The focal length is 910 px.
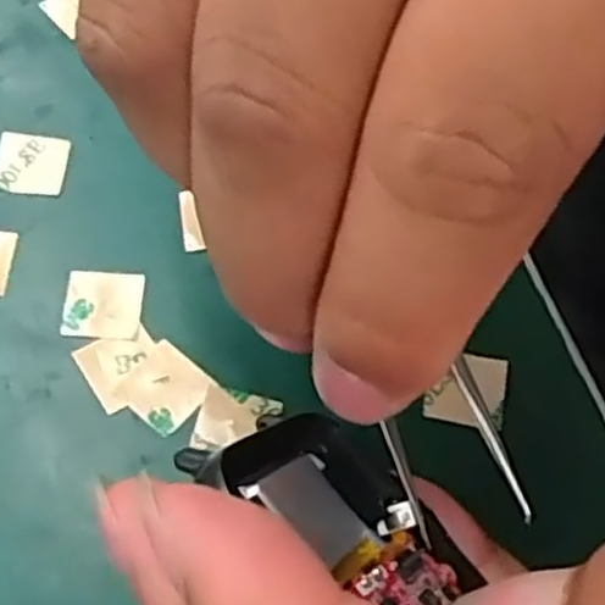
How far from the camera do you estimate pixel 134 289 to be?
0.184 m

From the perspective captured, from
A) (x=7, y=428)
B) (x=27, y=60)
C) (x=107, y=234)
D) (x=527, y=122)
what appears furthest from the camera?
(x=27, y=60)

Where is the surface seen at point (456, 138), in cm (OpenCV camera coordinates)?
(1.5, -1.6, 9.2)

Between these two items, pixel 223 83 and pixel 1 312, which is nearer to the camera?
pixel 223 83

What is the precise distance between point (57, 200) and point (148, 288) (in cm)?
3.0

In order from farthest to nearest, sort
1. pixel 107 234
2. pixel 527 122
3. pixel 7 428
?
pixel 107 234 → pixel 7 428 → pixel 527 122

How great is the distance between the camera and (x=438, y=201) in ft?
0.313

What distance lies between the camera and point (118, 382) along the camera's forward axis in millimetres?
174

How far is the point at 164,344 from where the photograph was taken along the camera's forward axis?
0.586ft

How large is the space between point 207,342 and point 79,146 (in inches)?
2.22

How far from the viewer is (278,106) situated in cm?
9.8

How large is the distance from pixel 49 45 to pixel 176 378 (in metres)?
0.092

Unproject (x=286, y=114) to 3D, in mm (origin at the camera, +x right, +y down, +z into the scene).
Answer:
(-2, -20, 98)

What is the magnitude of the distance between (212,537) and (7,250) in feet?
0.360

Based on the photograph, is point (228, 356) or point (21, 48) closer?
point (228, 356)

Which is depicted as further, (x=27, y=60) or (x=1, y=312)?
(x=27, y=60)

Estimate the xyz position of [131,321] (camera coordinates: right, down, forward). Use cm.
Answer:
(-3.4, 0.4, 18.1)

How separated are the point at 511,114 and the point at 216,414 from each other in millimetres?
99

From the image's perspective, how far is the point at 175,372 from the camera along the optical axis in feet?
0.578

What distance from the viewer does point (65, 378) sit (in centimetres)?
17.4

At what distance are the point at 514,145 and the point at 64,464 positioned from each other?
10.9 centimetres

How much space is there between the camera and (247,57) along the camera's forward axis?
0.320 feet

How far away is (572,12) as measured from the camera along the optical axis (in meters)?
0.088
